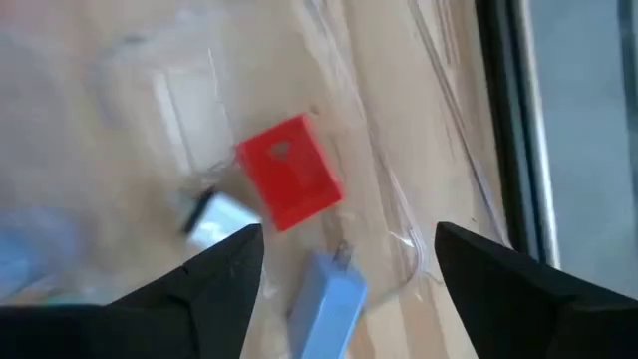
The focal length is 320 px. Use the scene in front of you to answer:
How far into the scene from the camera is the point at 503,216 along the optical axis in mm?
241

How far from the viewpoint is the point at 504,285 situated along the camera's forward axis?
2.85 inches

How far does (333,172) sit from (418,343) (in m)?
0.143

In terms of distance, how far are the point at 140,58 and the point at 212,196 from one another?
9.2 centimetres

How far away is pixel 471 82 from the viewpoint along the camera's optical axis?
0.747 ft

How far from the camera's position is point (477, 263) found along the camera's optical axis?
0.271 feet

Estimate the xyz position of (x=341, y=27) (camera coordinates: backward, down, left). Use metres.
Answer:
(-0.209, -0.099, -0.010)

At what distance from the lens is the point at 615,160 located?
251mm

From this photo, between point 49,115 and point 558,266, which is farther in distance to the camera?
point 558,266

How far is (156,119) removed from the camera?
19.4 centimetres

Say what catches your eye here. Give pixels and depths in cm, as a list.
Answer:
- red block (289, 184): 18.4 cm
- light blue block (329, 297): 17.3 cm

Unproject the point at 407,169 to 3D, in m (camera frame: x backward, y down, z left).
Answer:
(-0.225, -0.008, -0.057)

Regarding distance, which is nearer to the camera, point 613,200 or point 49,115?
point 49,115

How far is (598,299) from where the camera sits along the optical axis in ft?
0.192

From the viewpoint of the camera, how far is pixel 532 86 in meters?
0.222

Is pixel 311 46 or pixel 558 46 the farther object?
pixel 558 46

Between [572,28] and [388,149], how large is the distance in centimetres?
16.6

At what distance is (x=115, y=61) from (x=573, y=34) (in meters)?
0.311
